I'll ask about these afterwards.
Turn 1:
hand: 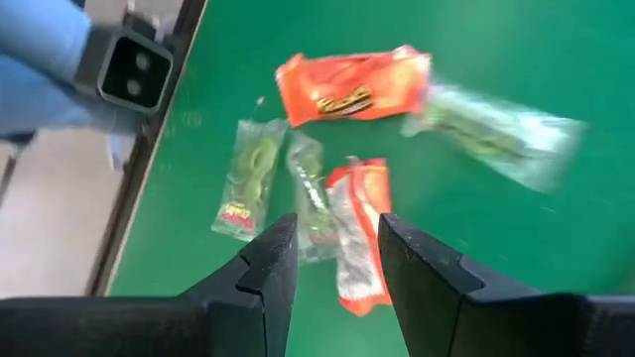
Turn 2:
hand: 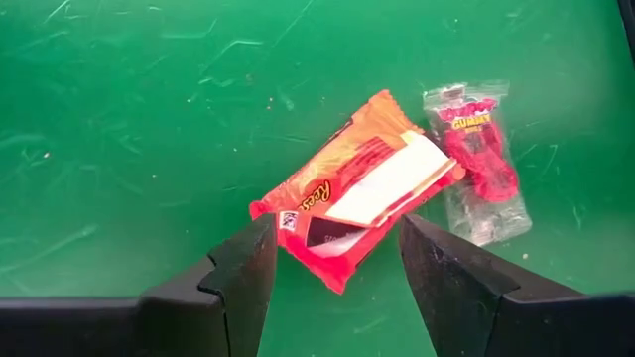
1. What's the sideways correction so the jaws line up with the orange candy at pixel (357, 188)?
Right by 0.7 cm
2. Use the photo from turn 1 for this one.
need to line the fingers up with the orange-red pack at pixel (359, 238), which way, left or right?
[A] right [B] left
[A]
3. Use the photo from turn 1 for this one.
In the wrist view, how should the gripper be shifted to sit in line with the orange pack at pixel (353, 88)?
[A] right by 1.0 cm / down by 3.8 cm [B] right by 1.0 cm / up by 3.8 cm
[B]
